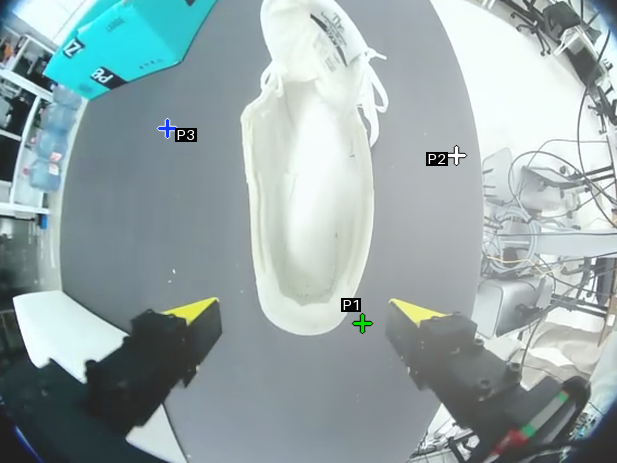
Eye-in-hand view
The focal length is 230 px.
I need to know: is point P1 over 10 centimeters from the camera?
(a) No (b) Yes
b
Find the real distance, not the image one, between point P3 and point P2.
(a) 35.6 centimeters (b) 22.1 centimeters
a
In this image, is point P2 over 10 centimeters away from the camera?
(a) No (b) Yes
b
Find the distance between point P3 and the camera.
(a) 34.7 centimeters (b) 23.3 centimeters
b
